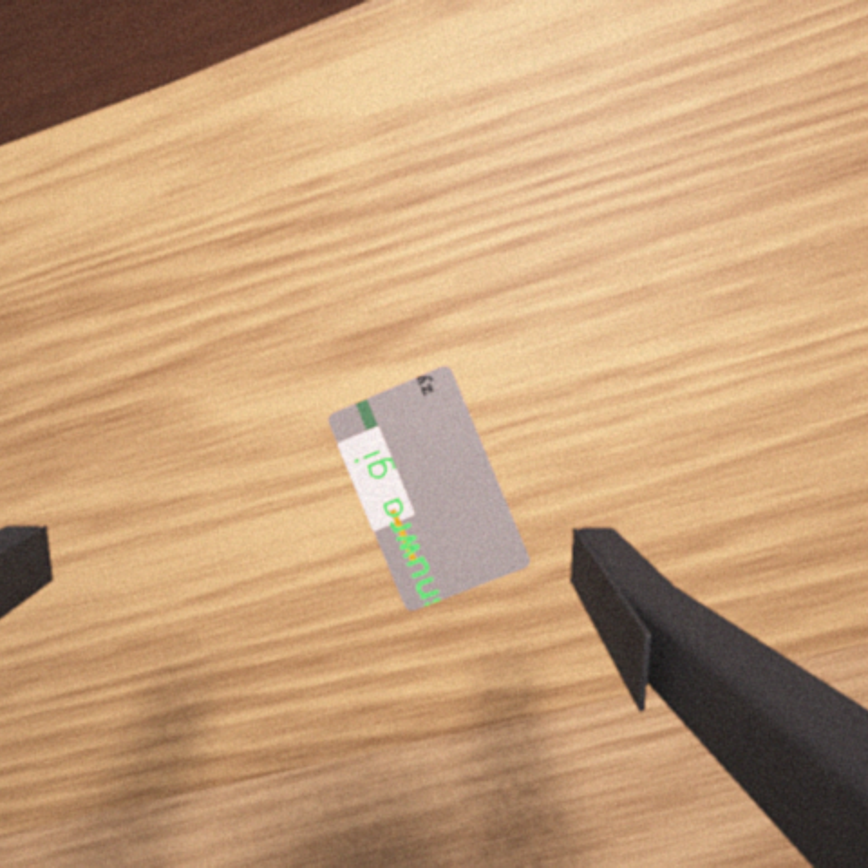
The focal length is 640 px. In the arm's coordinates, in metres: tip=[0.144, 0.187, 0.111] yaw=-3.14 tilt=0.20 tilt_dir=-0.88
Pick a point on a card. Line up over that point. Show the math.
Card: at (429, 489)
Where the gripper would land: (407, 483)
Error right in the image ≈ 0.009 m
Error up in the image ≈ -0.002 m
Image right, in the arm's axes = (cos(yaw), sin(yaw)) = (cos(-3.14), sin(-3.14)) = (-1.000, -0.002)
Image up, in the arm's axes = (-sin(yaw), cos(yaw)) = (0.002, -1.000)
Move = error right × image right + error up × image up = 0.009 × (-1.000, -0.002) + (-0.002) × (0.002, -1.000) = (-0.009, 0.002) m
Target = tip + move = (0.144, 0.187) + (-0.009, 0.002) = (0.135, 0.189) m
Length of the move = √((-0.009)² + 0.002²) = 0.009 m
Lined up before moving (within 0.02 m)? 0.009 < 0.02, so yes
